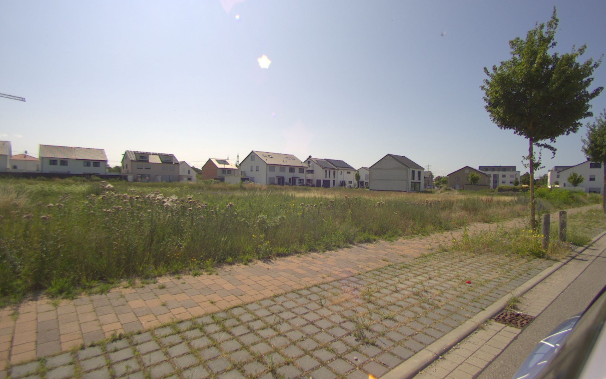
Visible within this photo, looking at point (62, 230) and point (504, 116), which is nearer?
point (62, 230)

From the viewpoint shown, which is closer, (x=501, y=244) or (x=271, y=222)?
(x=271, y=222)

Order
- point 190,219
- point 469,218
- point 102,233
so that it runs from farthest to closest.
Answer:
point 469,218, point 190,219, point 102,233

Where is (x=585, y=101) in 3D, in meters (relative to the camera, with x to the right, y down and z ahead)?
(7.62, -2.16, 8.33)

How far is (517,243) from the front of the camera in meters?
7.29

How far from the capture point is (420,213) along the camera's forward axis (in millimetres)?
10474

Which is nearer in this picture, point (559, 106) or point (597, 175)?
point (559, 106)

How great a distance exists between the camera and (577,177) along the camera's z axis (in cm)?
6468

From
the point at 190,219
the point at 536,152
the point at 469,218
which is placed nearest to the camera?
the point at 190,219

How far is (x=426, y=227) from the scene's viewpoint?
31.2 ft

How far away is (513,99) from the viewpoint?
8419mm

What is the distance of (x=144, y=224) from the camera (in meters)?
5.28

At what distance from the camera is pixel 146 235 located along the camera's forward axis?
194 inches

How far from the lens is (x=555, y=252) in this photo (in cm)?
708

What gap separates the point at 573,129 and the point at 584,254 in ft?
11.5

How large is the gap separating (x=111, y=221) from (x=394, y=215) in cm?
751

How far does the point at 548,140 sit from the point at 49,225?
36.0ft

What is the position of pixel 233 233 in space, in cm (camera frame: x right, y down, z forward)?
(-123, 85, 584)

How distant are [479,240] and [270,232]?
542cm

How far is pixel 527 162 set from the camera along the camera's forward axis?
338 inches

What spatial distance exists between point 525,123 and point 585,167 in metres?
90.1

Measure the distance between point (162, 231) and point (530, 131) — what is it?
9369 mm

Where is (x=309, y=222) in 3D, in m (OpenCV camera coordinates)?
(0.24, 0.80, 7.16)
